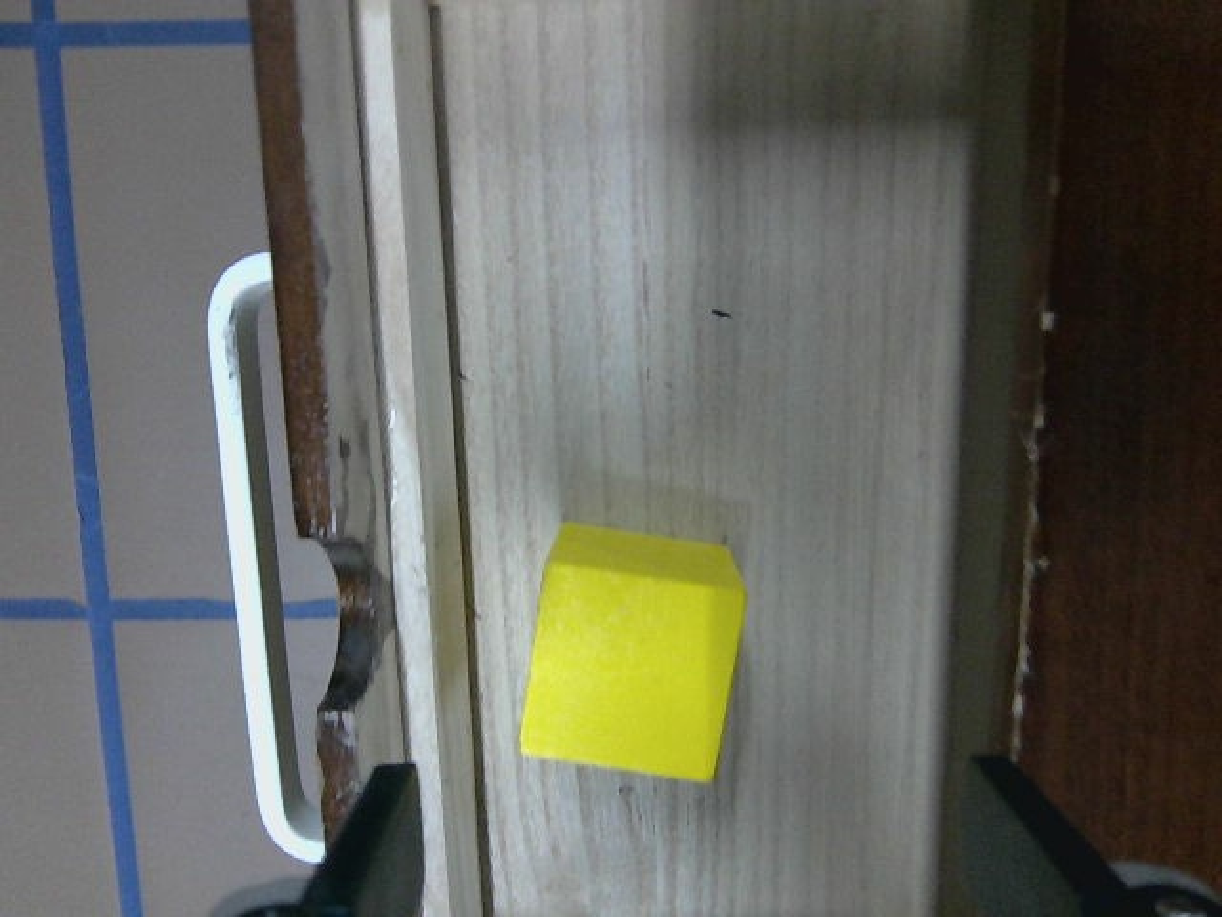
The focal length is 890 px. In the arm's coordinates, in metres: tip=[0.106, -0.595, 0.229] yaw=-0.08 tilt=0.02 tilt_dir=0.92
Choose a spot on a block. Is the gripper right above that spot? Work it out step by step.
Block: pixel (638, 629)
Going straight down, the gripper lands at: (667, 681)
Offset right in the picture ≈ -0.006 m
Offset up in the picture ≈ 0.013 m
Picture right, in the arm's axes = (cos(yaw), sin(yaw)) = (cos(-0.08), sin(-0.08)) = (0.997, -0.080)
Picture up, in the arm's axes = (-sin(yaw), cos(yaw)) = (0.080, 0.997)
Move = offset right × picture right + offset up × picture up = -0.006 × (0.997, -0.080) + 0.013 × (0.080, 0.997) = (-0.005, 0.013) m
Goal = tip + move = (0.106, -0.595) + (-0.005, 0.013) = (0.101, -0.582) m
Length of the move = √((-0.005)² + 0.013²) = 0.014 m
Lined up (within 0.02 m)? 0.014 < 0.02, so yes
